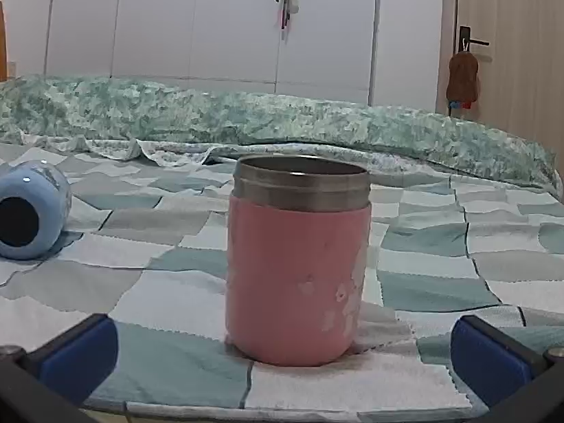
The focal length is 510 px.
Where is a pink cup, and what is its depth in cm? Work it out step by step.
Position in the image: (301, 215)
Endpoints: (228, 257), (366, 265)
Apparent size = √((366 - 228)² + (265 - 257)²) = 138 px
Actual size ≈ 7.7 cm
Distance from the camera = focal length × actual size / apparent size = 510 × 7.7 / 138 = 28.5 cm
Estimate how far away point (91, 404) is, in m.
0.199
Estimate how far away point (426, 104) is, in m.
2.240
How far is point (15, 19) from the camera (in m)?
2.196
